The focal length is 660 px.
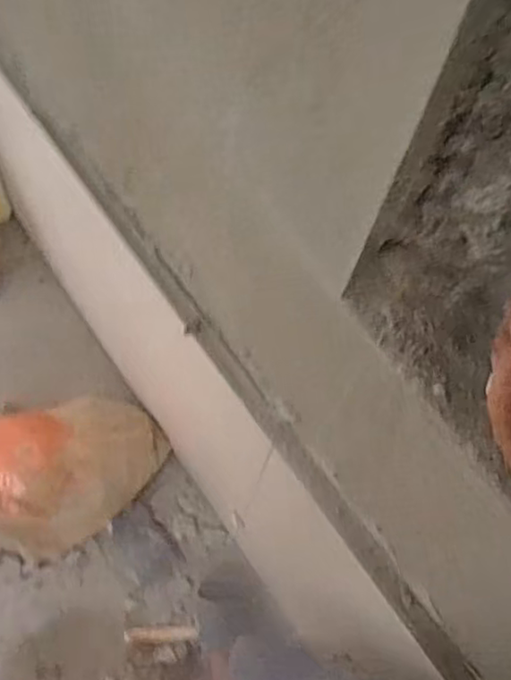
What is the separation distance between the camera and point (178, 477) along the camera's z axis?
1.329 meters

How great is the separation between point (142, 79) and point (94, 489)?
817 mm

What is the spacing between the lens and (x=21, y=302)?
155.7 cm

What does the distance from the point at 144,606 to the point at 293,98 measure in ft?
3.441

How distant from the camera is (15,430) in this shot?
1.056 meters

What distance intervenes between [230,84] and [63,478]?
0.872 metres

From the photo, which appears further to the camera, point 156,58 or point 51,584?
point 51,584

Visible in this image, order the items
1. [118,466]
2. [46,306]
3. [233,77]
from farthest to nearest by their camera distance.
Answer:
[46,306] → [118,466] → [233,77]

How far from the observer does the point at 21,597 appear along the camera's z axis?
1.201 m

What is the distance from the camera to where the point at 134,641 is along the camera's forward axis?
3.883 ft

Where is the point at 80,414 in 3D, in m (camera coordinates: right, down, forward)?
(-0.317, 0.134, 1.168)

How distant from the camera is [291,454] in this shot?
2.421ft

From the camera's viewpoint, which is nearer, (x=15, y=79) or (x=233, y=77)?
(x=233, y=77)

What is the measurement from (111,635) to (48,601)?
134 millimetres

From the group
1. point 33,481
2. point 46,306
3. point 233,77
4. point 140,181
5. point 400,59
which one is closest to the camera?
point 400,59

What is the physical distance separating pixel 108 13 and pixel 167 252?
28.8cm

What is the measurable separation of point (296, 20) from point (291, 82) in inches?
1.50

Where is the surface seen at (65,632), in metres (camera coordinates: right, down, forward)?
(-0.349, 0.538, 1.183)

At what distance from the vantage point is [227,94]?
0.497 meters

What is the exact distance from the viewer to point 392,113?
394 millimetres

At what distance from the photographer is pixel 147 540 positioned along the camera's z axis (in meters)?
1.259

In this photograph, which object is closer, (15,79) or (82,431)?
(15,79)

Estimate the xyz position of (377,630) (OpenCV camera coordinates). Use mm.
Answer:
(163, 390, 880)
